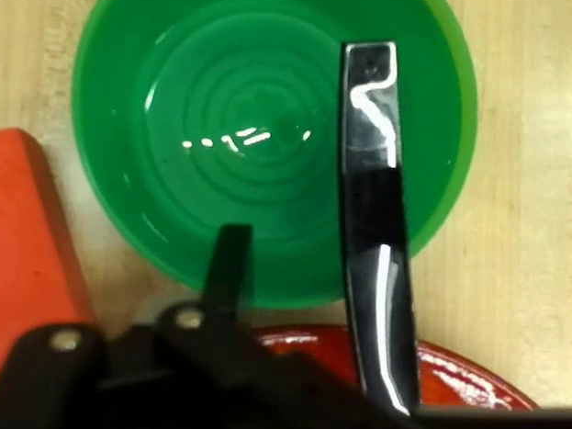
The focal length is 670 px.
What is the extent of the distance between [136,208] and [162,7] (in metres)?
0.07

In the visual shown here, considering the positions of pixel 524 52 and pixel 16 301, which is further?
pixel 524 52

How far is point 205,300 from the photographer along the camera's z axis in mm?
124

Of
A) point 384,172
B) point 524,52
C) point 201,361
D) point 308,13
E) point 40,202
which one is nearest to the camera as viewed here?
point 201,361

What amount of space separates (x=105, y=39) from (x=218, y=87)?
51mm

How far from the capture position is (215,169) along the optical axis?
238 mm

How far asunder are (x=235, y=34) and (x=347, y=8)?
4.1 centimetres

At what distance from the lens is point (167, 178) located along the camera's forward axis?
23.4 centimetres

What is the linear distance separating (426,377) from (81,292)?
4.73 inches

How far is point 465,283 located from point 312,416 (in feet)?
0.62

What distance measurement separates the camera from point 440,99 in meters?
0.21

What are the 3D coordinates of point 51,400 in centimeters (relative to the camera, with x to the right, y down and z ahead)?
(-3.2, 2.5, 9.5)

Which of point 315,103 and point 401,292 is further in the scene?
point 315,103

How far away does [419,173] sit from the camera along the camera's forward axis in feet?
0.70

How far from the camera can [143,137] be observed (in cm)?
22.9

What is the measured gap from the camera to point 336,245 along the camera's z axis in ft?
0.71

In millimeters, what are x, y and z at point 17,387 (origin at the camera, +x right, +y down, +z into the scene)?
(-37, 24, 97)

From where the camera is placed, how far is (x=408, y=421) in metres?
0.09

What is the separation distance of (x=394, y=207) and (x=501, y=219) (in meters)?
0.10

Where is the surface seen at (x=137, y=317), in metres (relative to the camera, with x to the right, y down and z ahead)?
(-0.052, 0.036, 0.242)

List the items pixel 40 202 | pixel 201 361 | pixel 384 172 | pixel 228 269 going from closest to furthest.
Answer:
1. pixel 201 361
2. pixel 228 269
3. pixel 384 172
4. pixel 40 202

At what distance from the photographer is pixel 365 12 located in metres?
0.23

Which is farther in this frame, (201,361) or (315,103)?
(315,103)
